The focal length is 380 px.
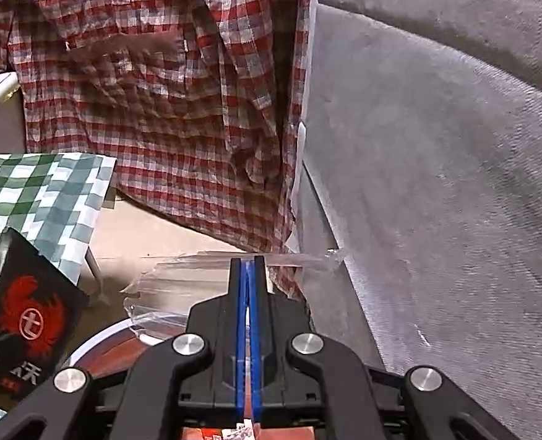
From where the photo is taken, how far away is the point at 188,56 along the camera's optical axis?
0.57 metres

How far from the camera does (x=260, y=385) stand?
0.244 ft

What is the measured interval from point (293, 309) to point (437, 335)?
12.9cm

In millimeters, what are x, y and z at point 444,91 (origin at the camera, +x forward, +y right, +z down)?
(172, 90, -63)

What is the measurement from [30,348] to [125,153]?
28.69 inches

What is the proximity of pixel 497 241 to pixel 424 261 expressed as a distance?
2.52 inches

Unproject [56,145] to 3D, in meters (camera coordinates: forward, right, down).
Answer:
(0.805, -0.520, -0.172)

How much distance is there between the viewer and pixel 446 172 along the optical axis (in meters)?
0.18

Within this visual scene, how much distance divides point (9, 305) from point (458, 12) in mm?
258

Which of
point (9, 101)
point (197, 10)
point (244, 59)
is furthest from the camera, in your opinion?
point (9, 101)

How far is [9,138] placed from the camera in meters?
0.70

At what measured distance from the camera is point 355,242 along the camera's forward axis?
0.31 m

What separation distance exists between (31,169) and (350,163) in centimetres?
42.3

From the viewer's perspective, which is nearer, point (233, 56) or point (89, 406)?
point (89, 406)

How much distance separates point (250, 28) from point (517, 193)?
0.38 meters

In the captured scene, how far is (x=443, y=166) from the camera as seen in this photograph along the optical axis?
0.18 metres

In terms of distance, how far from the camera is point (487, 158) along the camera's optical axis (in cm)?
14.6

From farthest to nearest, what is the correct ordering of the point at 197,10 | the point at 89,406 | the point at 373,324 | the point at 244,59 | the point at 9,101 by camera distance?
the point at 9,101, the point at 197,10, the point at 244,59, the point at 373,324, the point at 89,406

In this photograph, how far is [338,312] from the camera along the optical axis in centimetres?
35.8

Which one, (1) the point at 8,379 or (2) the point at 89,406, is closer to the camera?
(2) the point at 89,406

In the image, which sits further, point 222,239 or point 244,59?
point 222,239

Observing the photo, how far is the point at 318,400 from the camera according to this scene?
70 mm

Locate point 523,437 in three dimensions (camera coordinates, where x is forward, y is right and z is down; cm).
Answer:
(11.3, 10.6, 9.4)
